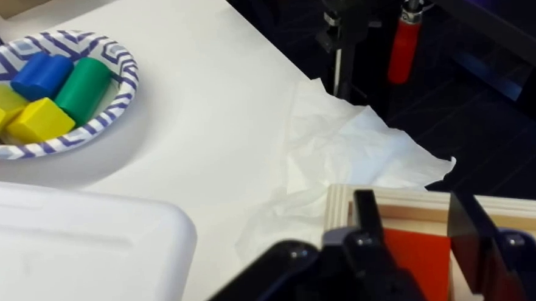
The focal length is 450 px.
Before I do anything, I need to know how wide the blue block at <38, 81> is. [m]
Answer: Around 0.05m
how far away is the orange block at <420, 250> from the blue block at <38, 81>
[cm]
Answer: Around 37cm
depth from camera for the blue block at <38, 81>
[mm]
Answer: Around 377mm
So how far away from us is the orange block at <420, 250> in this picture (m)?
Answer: Around 0.16m
